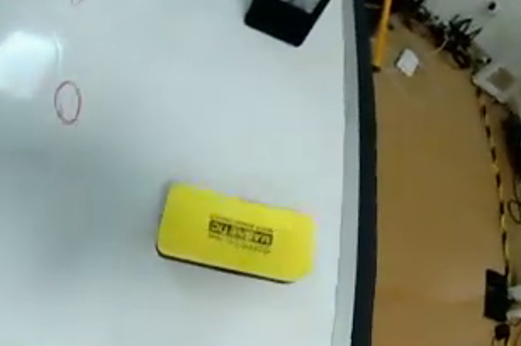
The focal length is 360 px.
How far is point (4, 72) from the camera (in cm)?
23.4
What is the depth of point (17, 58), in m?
0.243
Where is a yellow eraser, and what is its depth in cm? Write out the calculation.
Position in the image: (216, 229)
Edge pixels: (161, 218), (312, 251)
Size in the image = √((312 - 161)² + (251 - 218)²) = 155 px
Real size ≈ 10.9 cm
Depth = focal length · real size / size in the image = 360 · 10.9 / 155 = 25.3 cm
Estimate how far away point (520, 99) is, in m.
2.058
